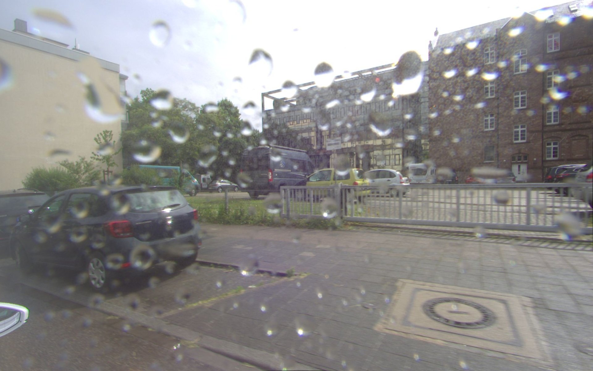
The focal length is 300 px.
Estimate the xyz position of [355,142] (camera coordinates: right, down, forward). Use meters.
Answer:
(9.13, -7.13, 46.76)

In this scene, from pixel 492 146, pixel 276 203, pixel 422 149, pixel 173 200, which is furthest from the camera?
pixel 422 149

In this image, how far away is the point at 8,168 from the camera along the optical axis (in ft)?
96.1

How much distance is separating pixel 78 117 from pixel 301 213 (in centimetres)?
3546

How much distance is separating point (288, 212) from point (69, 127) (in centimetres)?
3565

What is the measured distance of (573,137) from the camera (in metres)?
33.2

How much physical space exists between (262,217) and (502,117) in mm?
37914

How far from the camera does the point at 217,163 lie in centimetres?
5005

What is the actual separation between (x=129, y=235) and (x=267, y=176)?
10355 millimetres

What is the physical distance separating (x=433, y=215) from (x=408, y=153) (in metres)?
36.3

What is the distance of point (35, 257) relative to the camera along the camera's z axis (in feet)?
17.2

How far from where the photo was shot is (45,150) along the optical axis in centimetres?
3173

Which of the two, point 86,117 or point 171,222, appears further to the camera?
point 86,117

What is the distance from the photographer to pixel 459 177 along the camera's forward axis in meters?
35.6

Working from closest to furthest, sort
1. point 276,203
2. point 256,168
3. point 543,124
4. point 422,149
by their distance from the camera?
1. point 276,203
2. point 256,168
3. point 543,124
4. point 422,149

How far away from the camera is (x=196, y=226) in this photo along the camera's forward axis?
17.4 ft

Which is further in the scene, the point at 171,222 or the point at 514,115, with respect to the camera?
the point at 514,115

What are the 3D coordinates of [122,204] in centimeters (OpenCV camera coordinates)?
(-250, 18, 436)

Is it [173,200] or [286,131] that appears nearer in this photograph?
[173,200]

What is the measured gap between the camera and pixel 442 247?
5.93 metres

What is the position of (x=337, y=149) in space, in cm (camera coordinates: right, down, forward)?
(139, -135, 1036)

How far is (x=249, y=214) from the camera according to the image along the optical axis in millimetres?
10014

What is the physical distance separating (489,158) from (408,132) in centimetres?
1061
